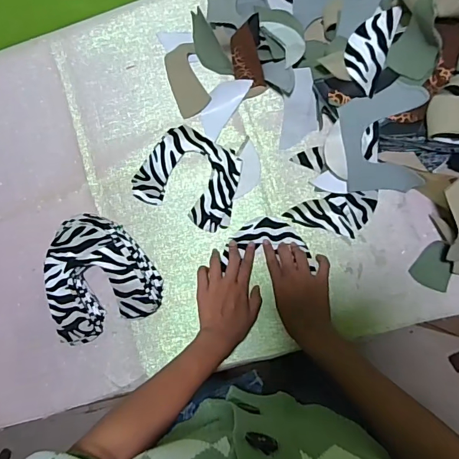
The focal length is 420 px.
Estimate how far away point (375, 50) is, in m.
0.549
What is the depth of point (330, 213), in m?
0.619
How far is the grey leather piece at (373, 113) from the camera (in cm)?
58.0
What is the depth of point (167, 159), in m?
0.654
